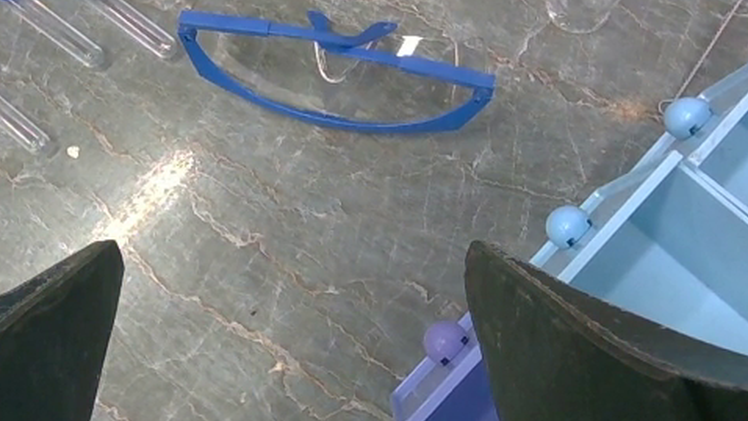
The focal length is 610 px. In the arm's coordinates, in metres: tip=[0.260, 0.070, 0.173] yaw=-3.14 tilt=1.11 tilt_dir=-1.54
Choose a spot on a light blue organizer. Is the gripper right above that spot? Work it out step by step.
Light blue organizer: at (689, 243)
Going straight down, the gripper lands at: (315, 293)
Error right in the picture ≈ 0.168 m
Error up in the picture ≈ 0.018 m
Picture right, in the arm's axes = (cos(yaw), sin(yaw)) = (cos(-3.14), sin(-3.14)) = (-1.000, -0.002)
Picture up, in the arm's axes = (-sin(yaw), cos(yaw)) = (0.002, -1.000)
Move = error right · picture right + error up · picture up = 0.168 · (-1.000, -0.002) + 0.018 · (0.002, -1.000) = (-0.168, -0.018) m
Goal = tip + move = (0.260, 0.070) + (-0.168, -0.018) = (0.092, 0.052) m
Length of the move = √((-0.168)² + (-0.018)²) = 0.169 m
Lined up (within 0.02 m)? 0.169 ≥ 0.02, so no
